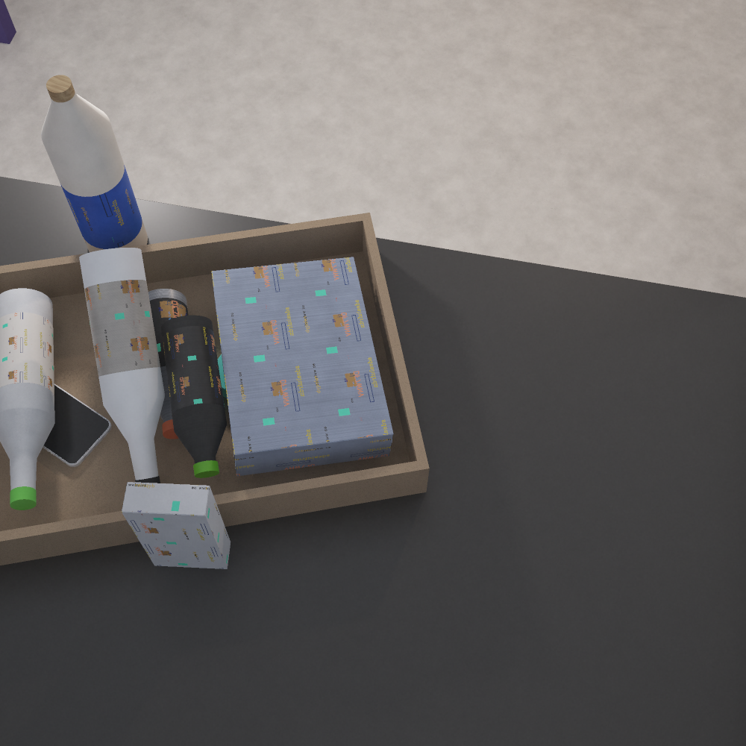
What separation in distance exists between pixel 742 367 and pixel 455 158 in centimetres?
146.3

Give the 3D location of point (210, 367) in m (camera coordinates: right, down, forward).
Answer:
(-0.202, -0.007, 1.199)

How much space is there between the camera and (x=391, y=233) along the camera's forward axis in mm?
2513

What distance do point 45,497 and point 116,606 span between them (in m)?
0.176

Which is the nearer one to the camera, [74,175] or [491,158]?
[74,175]

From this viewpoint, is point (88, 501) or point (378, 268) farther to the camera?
point (378, 268)

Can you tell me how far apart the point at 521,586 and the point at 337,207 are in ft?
5.160

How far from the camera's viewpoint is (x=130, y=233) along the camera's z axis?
136.9cm

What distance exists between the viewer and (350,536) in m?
1.206

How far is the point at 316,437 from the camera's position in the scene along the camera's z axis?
117.1 cm

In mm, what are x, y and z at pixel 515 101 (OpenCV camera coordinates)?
(404, -772, 2744)

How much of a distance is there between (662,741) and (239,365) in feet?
2.185

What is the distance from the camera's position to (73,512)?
121.7cm

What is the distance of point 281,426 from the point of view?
1.177 metres

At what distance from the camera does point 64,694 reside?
1.111 m

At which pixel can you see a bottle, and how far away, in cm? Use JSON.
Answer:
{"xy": [195, 389], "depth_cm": 117.7}

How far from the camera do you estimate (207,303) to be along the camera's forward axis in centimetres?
137.3

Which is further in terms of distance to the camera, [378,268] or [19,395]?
[378,268]
